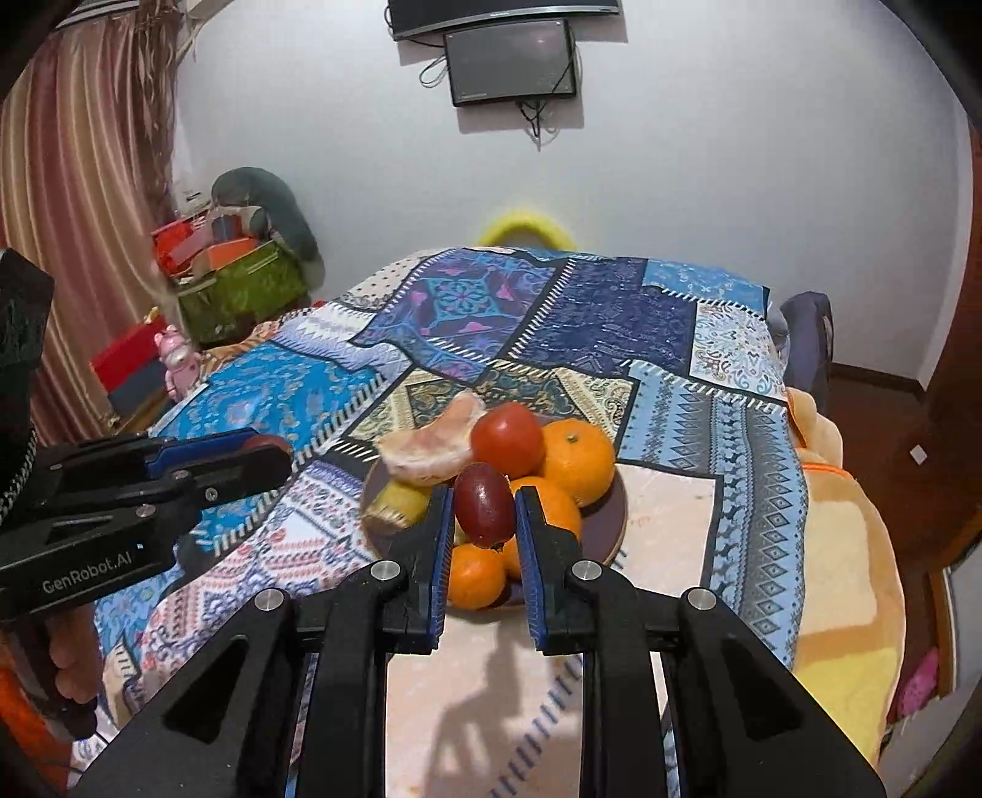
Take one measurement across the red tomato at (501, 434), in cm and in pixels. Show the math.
Real size ≈ 4.8 cm
Edge pixels: (476, 422), (545, 456)
Size in pixels = √((545 − 476)² + (456 − 422)²) = 77 px
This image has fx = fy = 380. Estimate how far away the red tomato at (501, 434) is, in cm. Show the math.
Distance from the camera = focal length × real size ÷ size in pixels = 380 × 4.8 ÷ 77 = 23.7 cm
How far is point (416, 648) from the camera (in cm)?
6.4
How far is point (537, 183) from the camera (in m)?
1.09
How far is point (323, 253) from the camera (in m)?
1.46
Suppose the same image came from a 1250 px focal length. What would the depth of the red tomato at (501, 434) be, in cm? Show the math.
Distance from the camera = focal length × real size ÷ size in pixels = 1250 × 4.8 ÷ 77 = 77.9 cm
